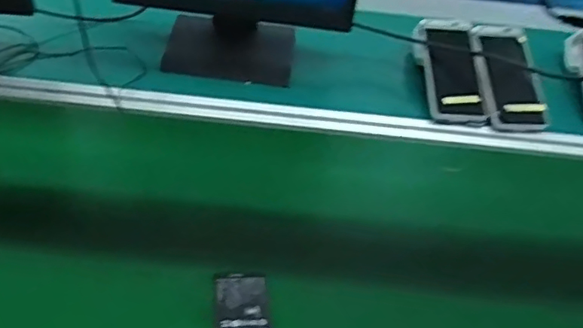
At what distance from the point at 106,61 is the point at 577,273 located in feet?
2.42

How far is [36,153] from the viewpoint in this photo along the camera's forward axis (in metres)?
0.89

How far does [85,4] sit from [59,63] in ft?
0.38

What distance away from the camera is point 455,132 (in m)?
0.84

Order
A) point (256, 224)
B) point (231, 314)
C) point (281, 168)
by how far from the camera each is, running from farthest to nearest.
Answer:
point (281, 168)
point (256, 224)
point (231, 314)

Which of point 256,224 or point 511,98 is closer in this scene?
point 256,224

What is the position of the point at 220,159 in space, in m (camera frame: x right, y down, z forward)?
(-0.106, -0.007, 0.872)

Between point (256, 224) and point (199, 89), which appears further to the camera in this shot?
point (199, 89)

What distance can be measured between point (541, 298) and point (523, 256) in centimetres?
6.8

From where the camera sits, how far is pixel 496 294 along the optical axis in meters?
0.84

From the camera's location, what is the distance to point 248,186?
876mm

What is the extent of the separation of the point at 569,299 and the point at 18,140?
0.84 m

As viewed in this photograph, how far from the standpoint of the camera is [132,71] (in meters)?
0.86

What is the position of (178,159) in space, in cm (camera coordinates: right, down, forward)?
(-17.0, -0.6, 87.6)

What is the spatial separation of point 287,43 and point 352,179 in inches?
9.55

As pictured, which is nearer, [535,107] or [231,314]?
[231,314]

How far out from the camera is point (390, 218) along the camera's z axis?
848 mm

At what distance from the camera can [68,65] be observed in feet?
2.83

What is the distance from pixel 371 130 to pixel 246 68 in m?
0.25

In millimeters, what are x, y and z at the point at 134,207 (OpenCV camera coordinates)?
(-211, 58, 782)

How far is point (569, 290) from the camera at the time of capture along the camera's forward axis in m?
0.84

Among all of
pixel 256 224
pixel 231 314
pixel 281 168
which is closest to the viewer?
pixel 231 314

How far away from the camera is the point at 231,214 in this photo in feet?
2.58
